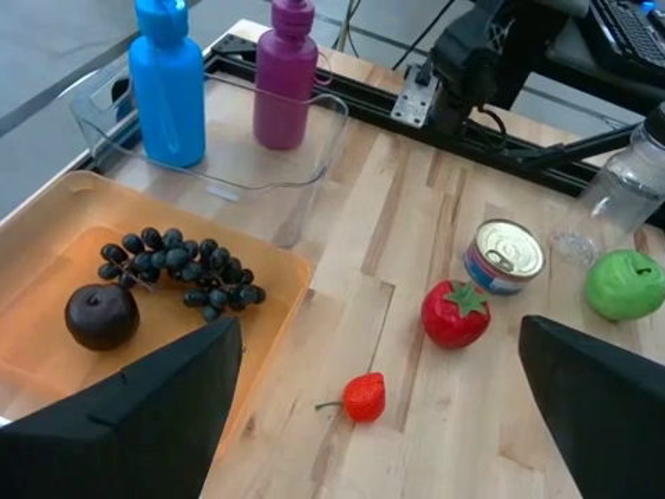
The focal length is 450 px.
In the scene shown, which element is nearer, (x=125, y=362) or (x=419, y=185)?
(x=125, y=362)

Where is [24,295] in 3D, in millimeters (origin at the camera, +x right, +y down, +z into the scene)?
(-281, 42, 411)

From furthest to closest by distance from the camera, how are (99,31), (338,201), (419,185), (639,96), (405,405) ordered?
(99,31) → (639,96) → (419,185) → (338,201) → (405,405)

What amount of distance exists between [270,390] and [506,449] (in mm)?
220

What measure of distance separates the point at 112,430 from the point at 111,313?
345mm

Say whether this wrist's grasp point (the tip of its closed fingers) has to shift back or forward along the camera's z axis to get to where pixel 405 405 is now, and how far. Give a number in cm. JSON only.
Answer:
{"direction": "forward", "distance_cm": 30.2}

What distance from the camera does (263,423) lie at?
37.9cm

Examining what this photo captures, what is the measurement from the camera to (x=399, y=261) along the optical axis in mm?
522

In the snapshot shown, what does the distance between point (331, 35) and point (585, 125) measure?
155.5 centimetres

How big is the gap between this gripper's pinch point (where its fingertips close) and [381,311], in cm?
36.9

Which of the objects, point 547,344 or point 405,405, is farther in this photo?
point 405,405

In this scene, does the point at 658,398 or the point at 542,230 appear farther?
the point at 542,230

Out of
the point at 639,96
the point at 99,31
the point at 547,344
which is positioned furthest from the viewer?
the point at 99,31

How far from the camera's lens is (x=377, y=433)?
39.0 cm

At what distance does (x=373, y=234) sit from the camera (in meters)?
0.541

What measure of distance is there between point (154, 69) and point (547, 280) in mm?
502

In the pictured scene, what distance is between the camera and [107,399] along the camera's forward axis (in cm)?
6.5

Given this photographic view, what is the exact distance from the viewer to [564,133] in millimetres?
761

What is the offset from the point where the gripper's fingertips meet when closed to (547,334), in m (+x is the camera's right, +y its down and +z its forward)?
(0.033, -0.002, -0.015)

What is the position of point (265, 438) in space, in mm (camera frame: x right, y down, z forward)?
(-56, 157, 371)

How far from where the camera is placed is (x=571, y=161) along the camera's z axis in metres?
0.633

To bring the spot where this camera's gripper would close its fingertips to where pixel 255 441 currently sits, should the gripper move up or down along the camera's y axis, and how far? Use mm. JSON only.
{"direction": "down", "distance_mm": 138}

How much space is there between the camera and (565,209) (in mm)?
643

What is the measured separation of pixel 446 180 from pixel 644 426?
59.1cm

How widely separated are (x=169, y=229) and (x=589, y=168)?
61.8 centimetres

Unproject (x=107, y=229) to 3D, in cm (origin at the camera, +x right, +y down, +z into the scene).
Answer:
(-23.6, -2.1, 47.5)

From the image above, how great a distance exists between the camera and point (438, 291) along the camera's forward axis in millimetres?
436
